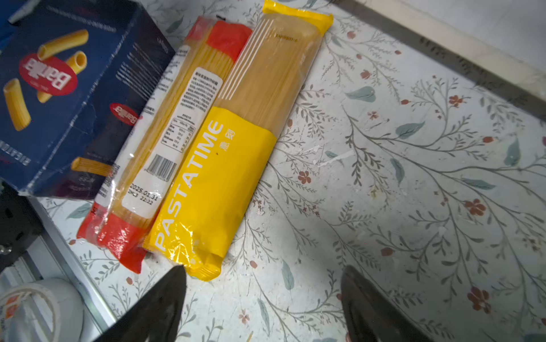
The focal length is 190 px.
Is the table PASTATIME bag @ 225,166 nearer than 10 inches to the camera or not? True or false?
True.
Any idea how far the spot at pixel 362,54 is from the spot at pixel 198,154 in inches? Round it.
9 inches.
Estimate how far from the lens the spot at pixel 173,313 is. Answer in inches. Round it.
3 inches.
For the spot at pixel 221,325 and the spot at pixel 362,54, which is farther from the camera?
The spot at pixel 362,54.
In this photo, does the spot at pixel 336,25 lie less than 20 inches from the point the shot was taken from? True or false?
True.
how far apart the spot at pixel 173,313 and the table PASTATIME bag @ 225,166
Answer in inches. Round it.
5 inches.
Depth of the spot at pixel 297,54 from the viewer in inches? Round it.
8 inches.
